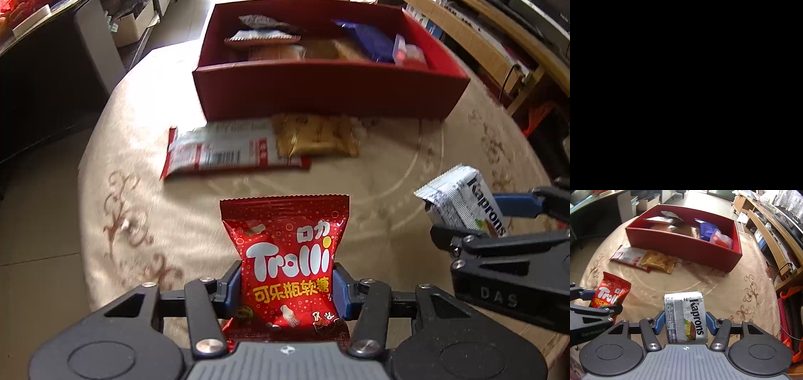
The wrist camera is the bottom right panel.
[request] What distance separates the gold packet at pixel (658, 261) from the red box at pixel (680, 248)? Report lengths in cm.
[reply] 5.7 cm
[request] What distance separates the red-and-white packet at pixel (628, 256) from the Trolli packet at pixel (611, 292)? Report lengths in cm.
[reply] 12.3 cm
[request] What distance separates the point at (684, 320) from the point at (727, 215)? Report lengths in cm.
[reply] 152.0 cm
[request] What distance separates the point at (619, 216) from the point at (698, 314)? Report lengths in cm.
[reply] 58.2 cm
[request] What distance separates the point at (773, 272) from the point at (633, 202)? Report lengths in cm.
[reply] 100.2 cm
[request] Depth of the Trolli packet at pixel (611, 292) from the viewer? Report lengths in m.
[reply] 0.152 m
